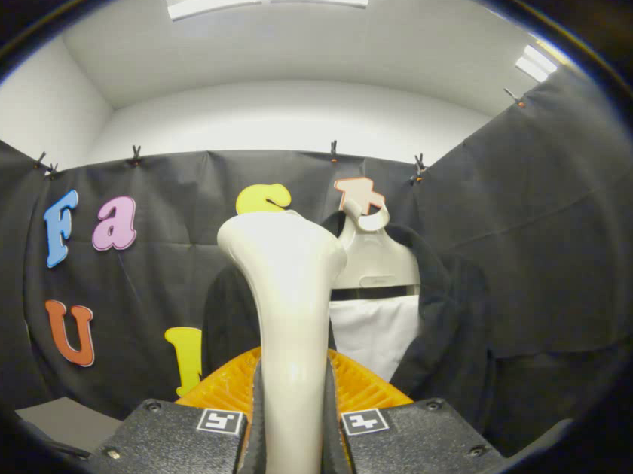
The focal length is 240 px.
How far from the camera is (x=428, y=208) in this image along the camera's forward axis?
2.925ft

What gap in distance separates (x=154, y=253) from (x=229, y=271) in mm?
537

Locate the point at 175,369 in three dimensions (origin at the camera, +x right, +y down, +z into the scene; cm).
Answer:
(-43.4, 47.0, 54.6)

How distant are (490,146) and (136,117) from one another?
179.8cm

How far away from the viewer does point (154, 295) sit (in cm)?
61.0

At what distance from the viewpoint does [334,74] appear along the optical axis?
1620 mm

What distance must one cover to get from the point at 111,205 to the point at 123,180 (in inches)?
4.91

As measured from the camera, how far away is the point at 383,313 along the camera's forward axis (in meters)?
0.268

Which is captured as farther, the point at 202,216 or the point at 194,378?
the point at 202,216

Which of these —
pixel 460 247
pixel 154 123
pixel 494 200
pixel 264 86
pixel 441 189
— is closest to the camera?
pixel 494 200

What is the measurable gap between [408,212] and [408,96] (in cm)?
144.5

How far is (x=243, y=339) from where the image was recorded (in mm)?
252

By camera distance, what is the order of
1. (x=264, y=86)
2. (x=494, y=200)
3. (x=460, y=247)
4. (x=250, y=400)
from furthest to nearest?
(x=264, y=86) → (x=460, y=247) → (x=494, y=200) → (x=250, y=400)

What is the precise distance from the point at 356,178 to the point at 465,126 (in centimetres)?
153.3

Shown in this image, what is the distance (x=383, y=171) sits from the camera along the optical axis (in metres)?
1.002

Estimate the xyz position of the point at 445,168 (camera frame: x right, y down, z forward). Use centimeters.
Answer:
(48.7, -30.2, 78.4)

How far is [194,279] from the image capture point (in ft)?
2.179

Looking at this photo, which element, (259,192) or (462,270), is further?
(259,192)

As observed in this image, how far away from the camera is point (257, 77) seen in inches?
61.00

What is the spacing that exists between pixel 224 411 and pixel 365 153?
1.167 meters

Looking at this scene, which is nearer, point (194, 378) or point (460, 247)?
point (194, 378)

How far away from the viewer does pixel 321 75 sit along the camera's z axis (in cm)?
163.7

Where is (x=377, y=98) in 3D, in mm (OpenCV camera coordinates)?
(471, -1191, 1489)
